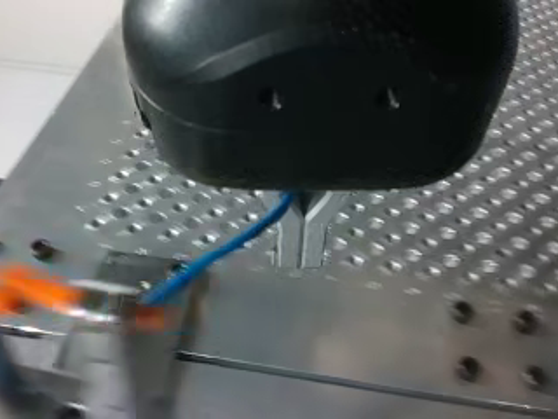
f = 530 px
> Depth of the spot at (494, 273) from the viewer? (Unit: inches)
about 11.2 in
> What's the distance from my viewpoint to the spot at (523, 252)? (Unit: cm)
about 29.7 cm
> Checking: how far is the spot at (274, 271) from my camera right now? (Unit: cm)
about 27.3 cm
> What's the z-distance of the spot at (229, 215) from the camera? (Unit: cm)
about 29.7 cm
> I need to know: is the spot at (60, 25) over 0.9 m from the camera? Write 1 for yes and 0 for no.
1
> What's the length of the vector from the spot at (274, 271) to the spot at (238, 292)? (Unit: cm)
about 2.3 cm
